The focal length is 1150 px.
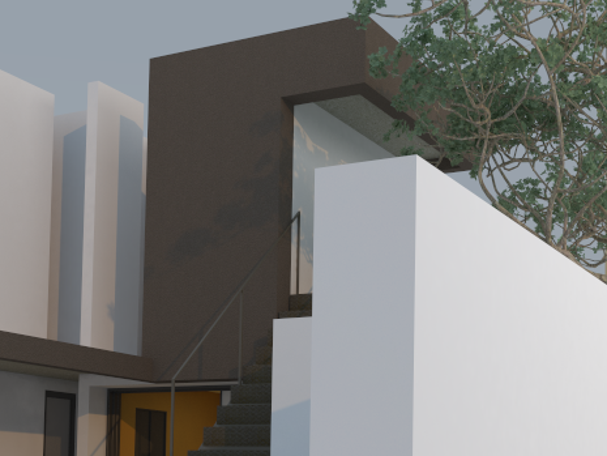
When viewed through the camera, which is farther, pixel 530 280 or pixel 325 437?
pixel 530 280

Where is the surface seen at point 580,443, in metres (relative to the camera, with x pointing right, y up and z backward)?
(1.74, -1.35, -7.25)

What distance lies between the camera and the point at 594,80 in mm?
9528

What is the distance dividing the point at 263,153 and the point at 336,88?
104cm

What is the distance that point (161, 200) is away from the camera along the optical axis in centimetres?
1334

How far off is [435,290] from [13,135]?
32.9 feet

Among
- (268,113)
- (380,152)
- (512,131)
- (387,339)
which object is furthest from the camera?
(380,152)

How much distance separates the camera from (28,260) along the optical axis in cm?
1419

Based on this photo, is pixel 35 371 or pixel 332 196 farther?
pixel 35 371

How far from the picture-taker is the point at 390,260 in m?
5.04

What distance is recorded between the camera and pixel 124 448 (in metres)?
14.2

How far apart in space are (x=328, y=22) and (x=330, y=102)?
1083 millimetres

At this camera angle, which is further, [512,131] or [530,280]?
[512,131]

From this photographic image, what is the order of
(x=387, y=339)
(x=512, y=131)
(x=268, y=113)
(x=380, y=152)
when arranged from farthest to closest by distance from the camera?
(x=380, y=152)
(x=268, y=113)
(x=512, y=131)
(x=387, y=339)

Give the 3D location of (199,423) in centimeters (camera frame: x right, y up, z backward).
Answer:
(-144, -269, -1577)

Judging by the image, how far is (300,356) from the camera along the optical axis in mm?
9683

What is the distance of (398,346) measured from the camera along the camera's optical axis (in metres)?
4.94

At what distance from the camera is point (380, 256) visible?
16.6 ft

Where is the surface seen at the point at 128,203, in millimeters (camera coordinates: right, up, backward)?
(-2227, 317, -14814)

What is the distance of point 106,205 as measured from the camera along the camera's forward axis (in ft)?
47.2

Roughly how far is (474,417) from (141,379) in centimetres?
772

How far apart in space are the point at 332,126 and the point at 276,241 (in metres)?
2.09

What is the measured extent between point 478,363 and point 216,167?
7771mm
